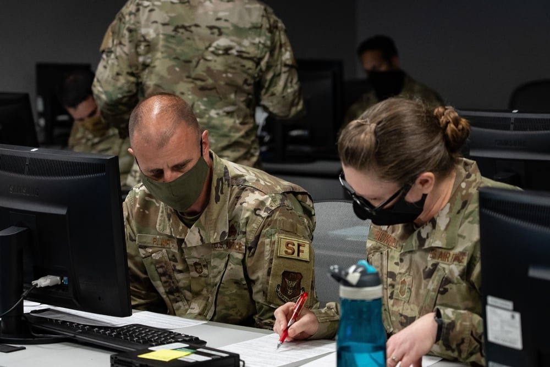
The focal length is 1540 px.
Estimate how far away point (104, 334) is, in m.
3.199
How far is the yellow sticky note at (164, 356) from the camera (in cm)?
300.2
